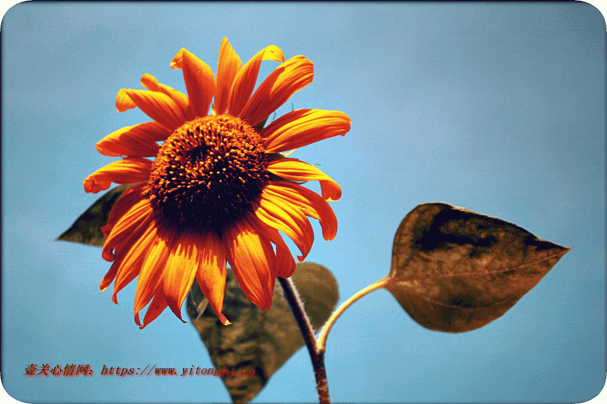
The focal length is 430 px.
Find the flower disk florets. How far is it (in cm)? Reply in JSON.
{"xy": [208, 172], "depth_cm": 20.2}
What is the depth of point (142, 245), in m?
0.207
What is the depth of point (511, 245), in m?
0.216
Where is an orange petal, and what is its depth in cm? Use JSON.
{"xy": [212, 273], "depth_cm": 19.2}
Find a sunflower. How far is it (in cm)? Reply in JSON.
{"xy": [215, 182], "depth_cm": 20.2}
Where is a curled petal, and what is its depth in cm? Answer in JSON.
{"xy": [155, 264], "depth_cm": 19.9}
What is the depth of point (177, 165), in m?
0.205
